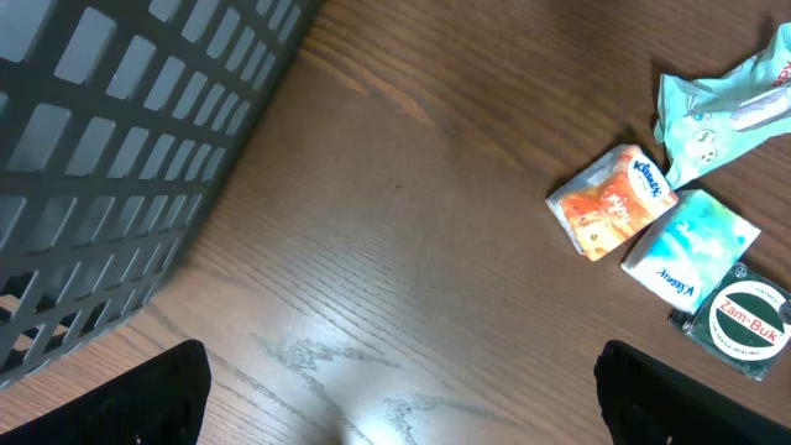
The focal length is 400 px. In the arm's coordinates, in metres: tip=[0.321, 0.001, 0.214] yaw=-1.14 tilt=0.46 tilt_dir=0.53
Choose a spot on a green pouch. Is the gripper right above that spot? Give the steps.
Green pouch: at (723, 113)
Spot straight below the gripper: (409, 265)
Error right in the picture: about 0.209 m
Error up in the picture: about 0.109 m
Picture right, in the arm's axes = (cos(yaw), sin(yaw)) = (cos(-1.14), sin(-1.14)) = (0.418, -0.909)
Picture up, in the arm's axes = (-sin(yaw), cos(yaw)) = (0.909, 0.418)
Move = error right * picture right + error up * picture up = 0.209 * (0.418, -0.909) + 0.109 * (0.909, 0.418) = (0.186, -0.144) m
New position = tip + move = (0.321, 0.001) + (0.186, -0.144) = (0.507, -0.143) m
Distance to move = sqrt(0.186^2 + (-0.144)^2) = 0.235 m
Lined up (within 0.02 m)? 0.235 >= 0.02, so no
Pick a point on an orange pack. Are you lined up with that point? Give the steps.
Orange pack: at (616, 197)
Spot straight below the gripper: (409, 265)
Error right in the picture: about 0.142 m
Error up in the picture: about 0.053 m
Picture right, in the arm's axes = (cos(yaw), sin(yaw)) = (cos(-1.14), sin(-1.14)) = (0.418, -0.909)
Picture up, in the arm's axes = (-sin(yaw), cos(yaw)) = (0.909, 0.418)
Move = error right * picture right + error up * picture up = 0.142 * (0.418, -0.909) + 0.053 * (0.909, 0.418) = (0.108, -0.107) m
New position = tip + move = (0.321, 0.001) + (0.108, -0.107) = (0.429, -0.106) m
Distance to move = sqrt(0.108^2 + (-0.107)^2) = 0.152 m
Lined up (within 0.02 m)? 0.152 >= 0.02, so no
